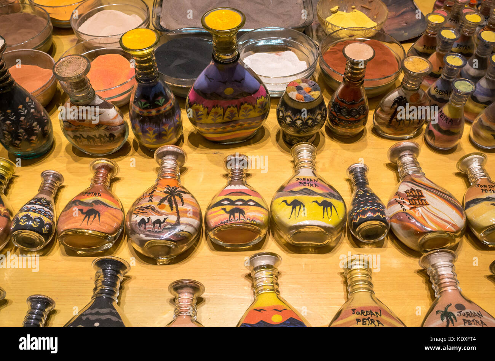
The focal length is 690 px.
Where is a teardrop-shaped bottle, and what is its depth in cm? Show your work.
Pixel: (151, 94)
Opposite edges: (137, 29), (161, 145)
Span in pixels = sqrt((161 - 137)**2 + (145 - 29)**2) = 118 px
Physical span ~ 14.1 cm
Distance = focal length * physical span / span in pixels = 690 * 14.1 / 118 = 82.4 cm
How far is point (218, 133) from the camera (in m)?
0.860
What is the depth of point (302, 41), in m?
0.978
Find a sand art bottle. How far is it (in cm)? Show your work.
Pixel: (227, 85)
Opposite edges: (222, 7), (230, 143)
Span in pixels = sqrt((230 - 222)**2 + (143 - 7)**2) = 136 px
Physical span ~ 16.3 cm
Distance = focal length * physical span / span in pixels = 690 * 16.3 / 136 = 82.7 cm
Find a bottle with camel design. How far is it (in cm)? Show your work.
Pixel: (165, 212)
Opposite edges: (158, 263), (174, 145)
Span in pixels = sqrt((174 - 158)**2 + (263 - 145)**2) = 119 px
Physical span ~ 13.1 cm
Distance = focal length * physical span / span in pixels = 690 * 13.1 / 119 = 76.0 cm
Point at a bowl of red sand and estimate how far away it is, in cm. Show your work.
Pixel: (375, 67)
Opposite edges: (320, 51), (400, 66)
Span in pixels = sqrt((400 - 320)**2 + (66 - 51)**2) = 81 px
Physical span ~ 11.2 cm
Distance = focal length * physical span / span in pixels = 690 * 11.2 / 81 = 95.4 cm
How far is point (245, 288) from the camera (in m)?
0.754
